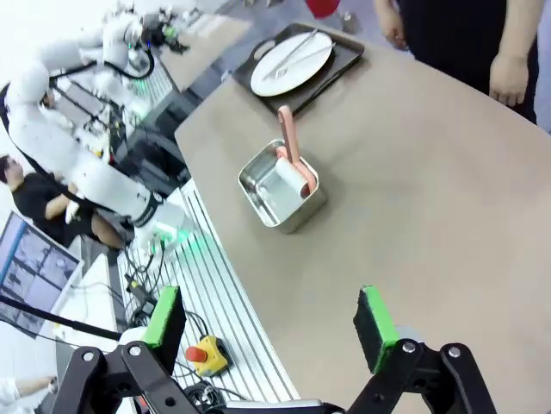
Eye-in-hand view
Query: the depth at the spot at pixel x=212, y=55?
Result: 1646 mm
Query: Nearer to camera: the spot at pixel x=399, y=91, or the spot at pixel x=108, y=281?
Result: the spot at pixel x=399, y=91
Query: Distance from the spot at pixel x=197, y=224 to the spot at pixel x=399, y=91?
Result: 711 mm
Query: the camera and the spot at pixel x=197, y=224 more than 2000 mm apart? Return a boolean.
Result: false
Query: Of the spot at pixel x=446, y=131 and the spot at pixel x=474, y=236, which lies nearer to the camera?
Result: the spot at pixel x=474, y=236
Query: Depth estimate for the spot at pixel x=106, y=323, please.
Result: 974 mm
